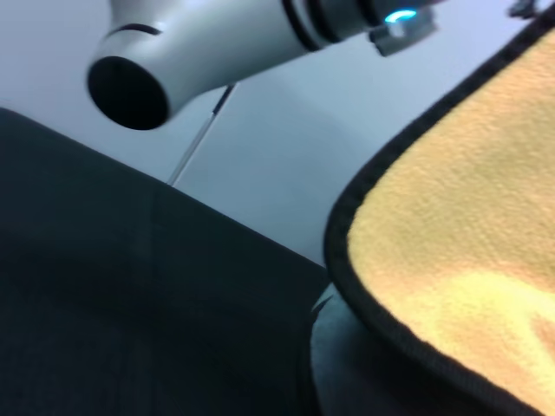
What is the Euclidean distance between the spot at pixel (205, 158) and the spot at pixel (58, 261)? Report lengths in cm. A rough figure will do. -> Somewhere around 27 centimetres.
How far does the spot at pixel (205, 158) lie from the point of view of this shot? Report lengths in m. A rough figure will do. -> Around 0.61 metres.
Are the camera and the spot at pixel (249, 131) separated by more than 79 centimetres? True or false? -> false
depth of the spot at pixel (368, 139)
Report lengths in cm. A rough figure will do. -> Approximately 64 centimetres.
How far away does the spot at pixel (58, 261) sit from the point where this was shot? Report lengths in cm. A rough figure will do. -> The depth is 36 centimetres.
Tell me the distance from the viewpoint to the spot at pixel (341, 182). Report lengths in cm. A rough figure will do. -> It's 65 centimetres away.
